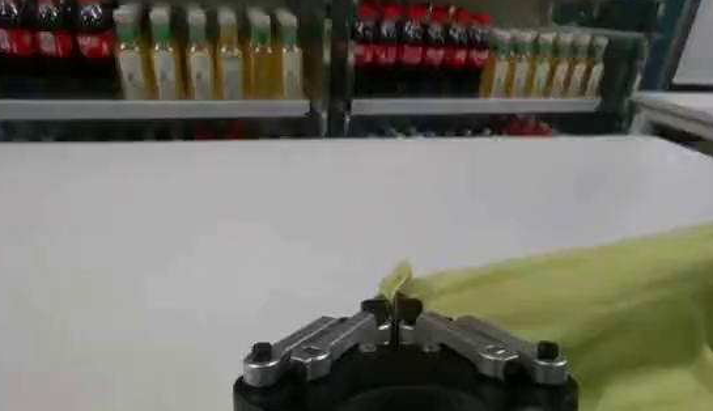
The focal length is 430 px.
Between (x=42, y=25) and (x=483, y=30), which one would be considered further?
(x=483, y=30)

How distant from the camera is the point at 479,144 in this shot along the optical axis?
0.676m

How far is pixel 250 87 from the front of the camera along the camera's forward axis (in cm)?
108.3

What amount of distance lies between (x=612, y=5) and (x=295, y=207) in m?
1.418

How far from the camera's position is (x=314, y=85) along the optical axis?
1.064 metres

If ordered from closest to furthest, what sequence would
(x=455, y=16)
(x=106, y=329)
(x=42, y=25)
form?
1. (x=106, y=329)
2. (x=42, y=25)
3. (x=455, y=16)

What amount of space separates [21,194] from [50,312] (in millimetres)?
203

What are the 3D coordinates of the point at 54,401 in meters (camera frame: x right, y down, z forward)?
(-0.158, 0.102, 0.228)

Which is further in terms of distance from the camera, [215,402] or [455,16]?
[455,16]

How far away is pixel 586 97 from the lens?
140.5 cm

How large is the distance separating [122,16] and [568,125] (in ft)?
4.746

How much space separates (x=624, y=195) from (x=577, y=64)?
97.5 centimetres

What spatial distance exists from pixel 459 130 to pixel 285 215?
1.162 m

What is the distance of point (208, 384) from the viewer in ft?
0.804

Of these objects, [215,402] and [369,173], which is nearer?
[215,402]

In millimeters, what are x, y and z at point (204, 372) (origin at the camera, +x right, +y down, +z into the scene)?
(-88, 97, 252)

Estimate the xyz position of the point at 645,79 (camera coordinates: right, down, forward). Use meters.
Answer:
(1.526, -0.666, 2.222)

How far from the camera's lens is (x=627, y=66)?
132.7 cm

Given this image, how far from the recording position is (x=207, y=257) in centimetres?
35.5

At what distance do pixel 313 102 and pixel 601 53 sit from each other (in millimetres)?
965

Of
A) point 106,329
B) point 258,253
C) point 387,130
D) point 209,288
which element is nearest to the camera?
point 106,329

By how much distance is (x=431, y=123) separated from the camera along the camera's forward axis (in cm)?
146.5

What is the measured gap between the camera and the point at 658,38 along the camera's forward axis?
85.17 inches
